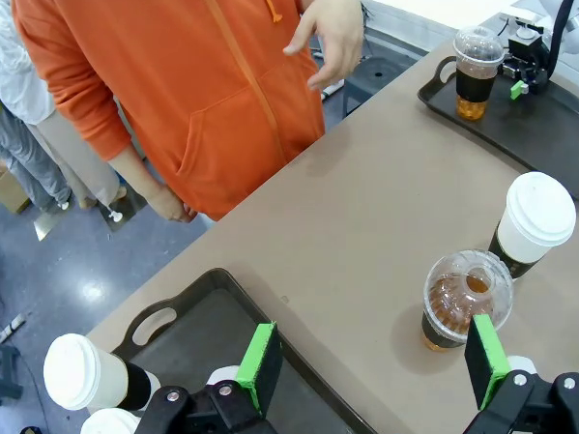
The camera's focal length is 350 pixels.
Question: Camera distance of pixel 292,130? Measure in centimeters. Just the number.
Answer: 64.8

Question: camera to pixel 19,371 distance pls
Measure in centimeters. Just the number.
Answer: 146.2

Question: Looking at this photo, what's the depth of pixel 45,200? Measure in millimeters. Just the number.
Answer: 2033

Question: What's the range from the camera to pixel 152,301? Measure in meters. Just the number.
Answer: 0.533

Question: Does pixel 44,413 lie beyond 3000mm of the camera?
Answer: no

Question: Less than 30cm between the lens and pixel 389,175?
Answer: no

